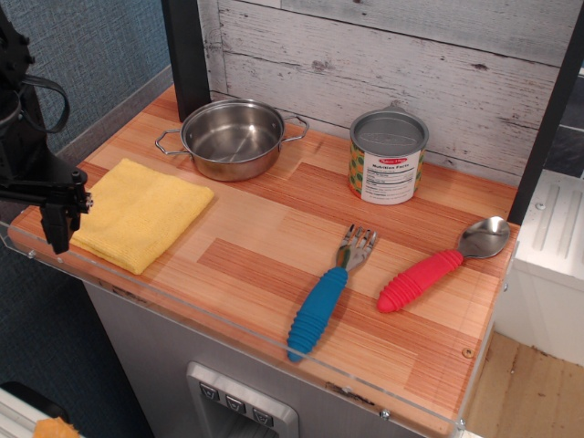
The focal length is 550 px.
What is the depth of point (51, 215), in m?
0.344
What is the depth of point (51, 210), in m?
0.340
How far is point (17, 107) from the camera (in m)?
0.307
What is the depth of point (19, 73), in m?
0.302
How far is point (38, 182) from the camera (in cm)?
33.1
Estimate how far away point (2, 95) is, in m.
0.300
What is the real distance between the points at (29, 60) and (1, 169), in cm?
6.5
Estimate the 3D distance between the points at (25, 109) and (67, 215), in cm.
6.8
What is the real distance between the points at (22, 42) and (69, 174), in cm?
7.8
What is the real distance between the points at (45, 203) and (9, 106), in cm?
6.5
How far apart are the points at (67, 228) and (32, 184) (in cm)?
3.5
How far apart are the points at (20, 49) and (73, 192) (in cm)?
9.0
